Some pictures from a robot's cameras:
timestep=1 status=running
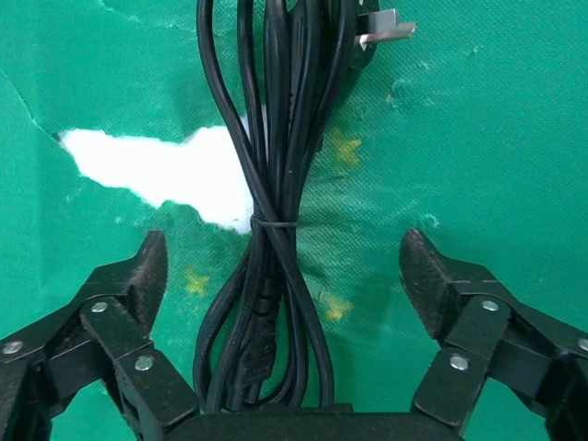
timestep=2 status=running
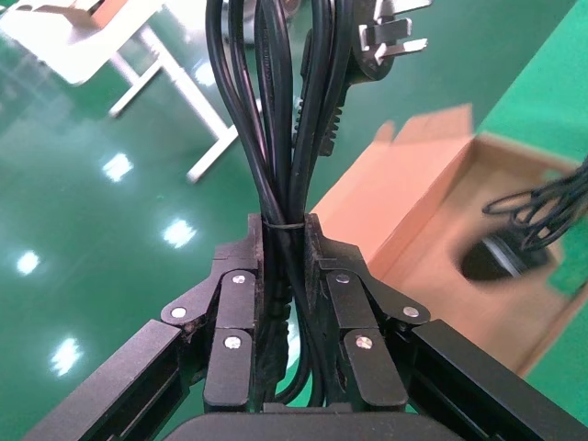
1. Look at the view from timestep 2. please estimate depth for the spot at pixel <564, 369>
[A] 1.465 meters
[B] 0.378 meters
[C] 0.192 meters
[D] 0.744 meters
B
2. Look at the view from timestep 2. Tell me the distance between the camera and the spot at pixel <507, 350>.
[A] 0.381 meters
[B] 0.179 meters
A
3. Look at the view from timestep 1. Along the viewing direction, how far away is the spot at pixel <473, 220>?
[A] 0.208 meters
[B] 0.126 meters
B
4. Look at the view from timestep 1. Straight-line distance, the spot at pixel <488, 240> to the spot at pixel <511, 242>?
0.006 meters
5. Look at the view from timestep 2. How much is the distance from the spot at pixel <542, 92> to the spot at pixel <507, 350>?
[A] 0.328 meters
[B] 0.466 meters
A
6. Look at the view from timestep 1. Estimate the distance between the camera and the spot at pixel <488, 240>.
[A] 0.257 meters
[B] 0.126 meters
B
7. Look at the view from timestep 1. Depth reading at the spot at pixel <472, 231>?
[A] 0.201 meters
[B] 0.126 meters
B
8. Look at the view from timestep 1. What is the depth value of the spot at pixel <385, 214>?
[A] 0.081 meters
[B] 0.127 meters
B
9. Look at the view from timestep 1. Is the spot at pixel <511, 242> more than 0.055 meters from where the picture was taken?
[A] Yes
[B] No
A
